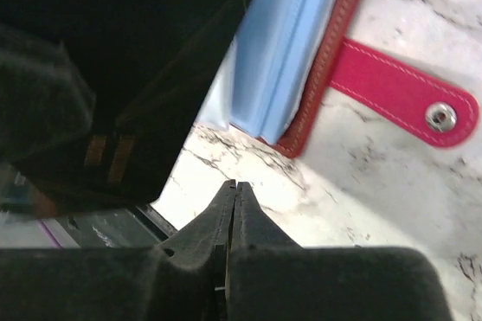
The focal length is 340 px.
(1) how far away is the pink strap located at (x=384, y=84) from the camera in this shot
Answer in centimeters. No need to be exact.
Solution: 13
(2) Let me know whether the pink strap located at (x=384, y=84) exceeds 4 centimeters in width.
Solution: no
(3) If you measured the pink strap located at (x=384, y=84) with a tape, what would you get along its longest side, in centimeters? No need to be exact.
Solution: 6
